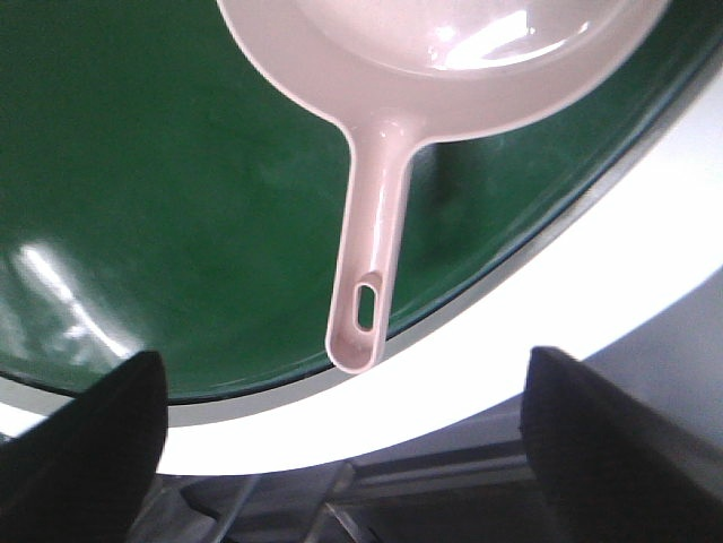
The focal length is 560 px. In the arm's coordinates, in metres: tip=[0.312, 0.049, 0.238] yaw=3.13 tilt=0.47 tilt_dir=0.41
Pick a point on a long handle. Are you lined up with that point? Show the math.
Long handle: pixel (373, 226)
Going straight down, the gripper lands at: (496, 139)
Offset right in the image ~ -0.049 m
Offset up in the image ~ -0.050 m
Image right, in the arm's axes = (cos(yaw), sin(yaw)) = (cos(3.13), sin(3.13)) = (-1.000, 0.012)
Image up, in the arm's axes = (-sin(yaw), cos(yaw)) = (-0.012, -1.000)
Move = offset right * image right + offset up * image up = -0.049 * (-1.000, 0.012) + (-0.050) * (-0.012, -1.000) = (0.050, 0.049) m
New position = tip + move = (0.312, 0.049) + (0.050, 0.049) = (0.362, 0.098) m
Distance to move = sqrt(0.050**2 + 0.049**2) = 0.070 m
Lined up (within 0.02 m)? 0.070 >= 0.02, so no
